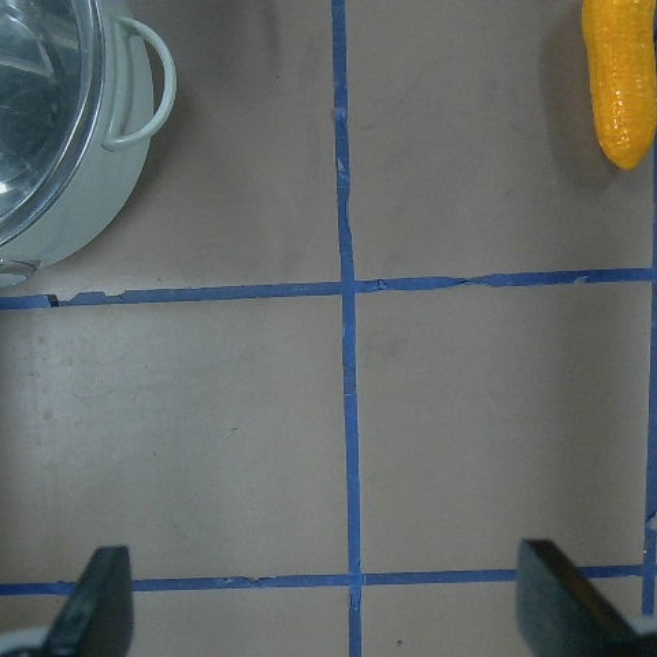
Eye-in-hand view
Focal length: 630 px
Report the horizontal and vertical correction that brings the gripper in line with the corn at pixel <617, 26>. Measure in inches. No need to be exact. Right: 9 inches; up: 9 inches
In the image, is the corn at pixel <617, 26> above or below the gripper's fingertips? Above
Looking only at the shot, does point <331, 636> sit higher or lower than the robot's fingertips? Lower
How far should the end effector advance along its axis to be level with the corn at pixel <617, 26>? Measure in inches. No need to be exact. About 11 inches
